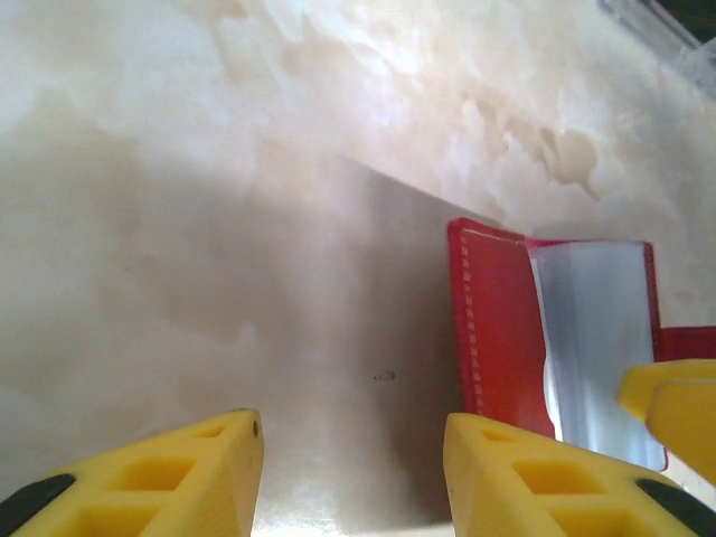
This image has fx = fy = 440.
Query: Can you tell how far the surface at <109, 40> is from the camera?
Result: Roughly 0.097 m from the viewpoint.
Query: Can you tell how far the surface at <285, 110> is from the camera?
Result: Roughly 0.119 m from the viewpoint.
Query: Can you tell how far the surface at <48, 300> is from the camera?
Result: Roughly 0.088 m from the viewpoint.
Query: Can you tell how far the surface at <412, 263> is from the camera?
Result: Roughly 0.137 m from the viewpoint.
